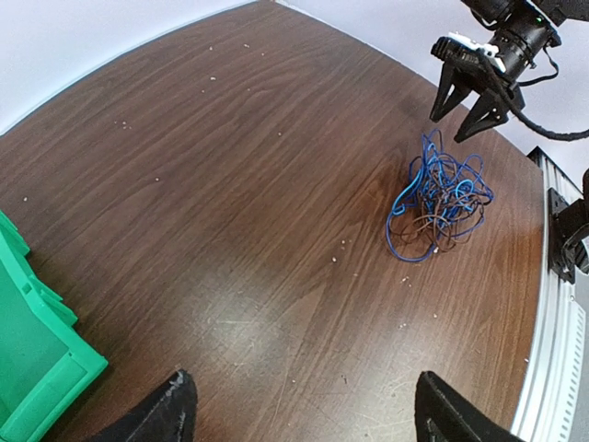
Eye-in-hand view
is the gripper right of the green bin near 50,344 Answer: yes
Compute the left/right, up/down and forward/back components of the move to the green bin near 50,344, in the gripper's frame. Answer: left 19.7 cm, down 6.5 cm, forward 5.7 cm
